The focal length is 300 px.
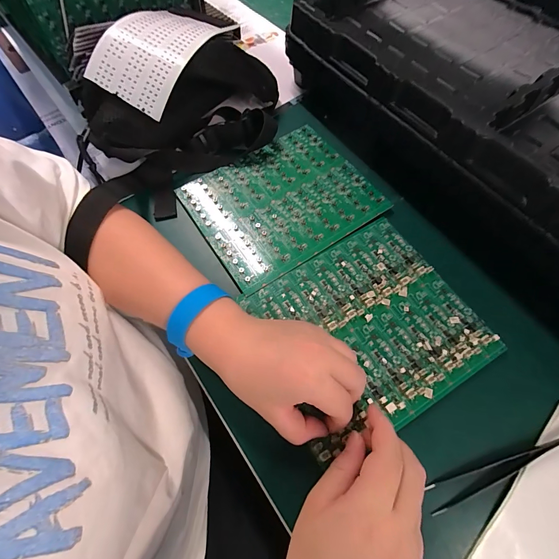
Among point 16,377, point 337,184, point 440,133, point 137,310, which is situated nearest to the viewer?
point 16,377

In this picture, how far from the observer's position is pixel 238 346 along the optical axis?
224mm

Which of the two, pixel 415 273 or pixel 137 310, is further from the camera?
pixel 415 273

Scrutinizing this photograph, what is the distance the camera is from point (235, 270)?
0.32m

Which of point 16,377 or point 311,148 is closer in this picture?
point 16,377

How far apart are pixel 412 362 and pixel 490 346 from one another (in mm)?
75

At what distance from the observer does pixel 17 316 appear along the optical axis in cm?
17.7

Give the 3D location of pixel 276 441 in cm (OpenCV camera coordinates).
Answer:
(-0.3, 13.7, 25.6)

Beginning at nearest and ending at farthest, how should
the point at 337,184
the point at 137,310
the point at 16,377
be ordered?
the point at 16,377, the point at 137,310, the point at 337,184

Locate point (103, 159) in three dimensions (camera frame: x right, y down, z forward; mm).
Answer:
(-233, -159, 401)

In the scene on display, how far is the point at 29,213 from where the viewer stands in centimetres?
22.6

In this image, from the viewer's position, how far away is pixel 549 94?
1.014 feet

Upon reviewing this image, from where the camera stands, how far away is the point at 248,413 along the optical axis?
266 millimetres

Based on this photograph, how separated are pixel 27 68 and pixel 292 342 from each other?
62.1cm

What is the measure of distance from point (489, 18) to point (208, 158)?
1.328 feet

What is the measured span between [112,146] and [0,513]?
0.33 meters

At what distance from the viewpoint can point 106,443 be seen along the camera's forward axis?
201 mm

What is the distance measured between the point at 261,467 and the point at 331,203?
0.27 metres

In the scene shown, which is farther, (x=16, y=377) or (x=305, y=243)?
(x=305, y=243)

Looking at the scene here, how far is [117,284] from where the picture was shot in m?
0.25

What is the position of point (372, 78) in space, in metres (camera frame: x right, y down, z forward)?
(0.100, -0.215, 0.324)

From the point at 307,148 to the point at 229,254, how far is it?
179 mm

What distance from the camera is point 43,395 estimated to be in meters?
0.18
